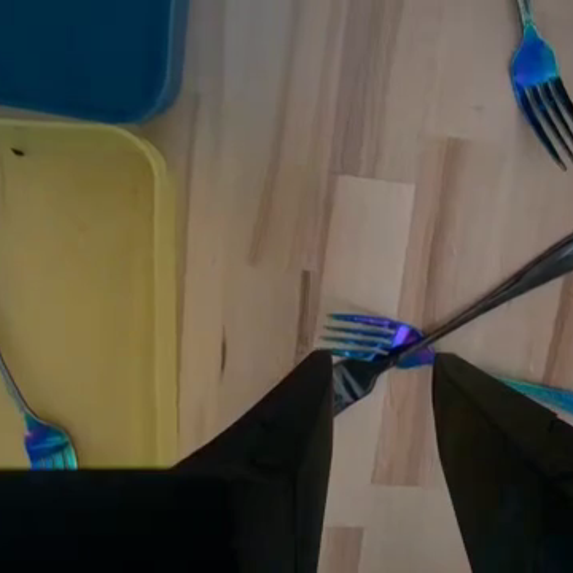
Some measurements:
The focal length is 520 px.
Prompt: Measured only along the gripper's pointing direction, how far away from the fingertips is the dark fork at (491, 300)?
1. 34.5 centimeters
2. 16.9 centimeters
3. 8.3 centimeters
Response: 2

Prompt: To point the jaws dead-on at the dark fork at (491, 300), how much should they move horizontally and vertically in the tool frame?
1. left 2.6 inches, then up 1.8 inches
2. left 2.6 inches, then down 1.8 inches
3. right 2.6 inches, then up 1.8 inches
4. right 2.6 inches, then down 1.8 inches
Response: 4

